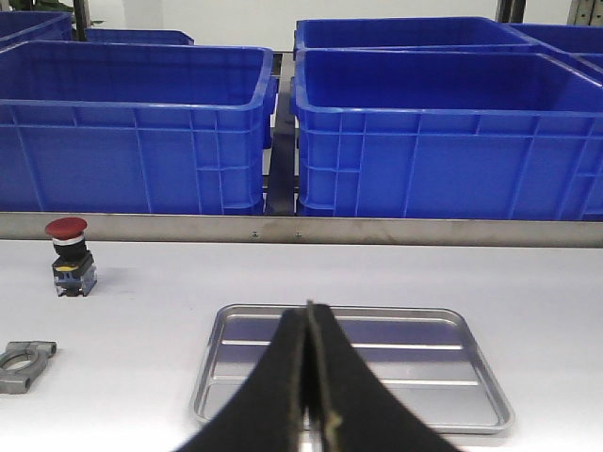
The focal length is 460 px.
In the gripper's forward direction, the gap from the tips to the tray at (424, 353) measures 24.3 cm.
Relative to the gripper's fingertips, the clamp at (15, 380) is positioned 22.0 cm to the left, 17.3 cm down and 19.0 cm forward.
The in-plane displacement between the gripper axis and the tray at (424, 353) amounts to 10.5 cm to the right and 18.5 cm down.
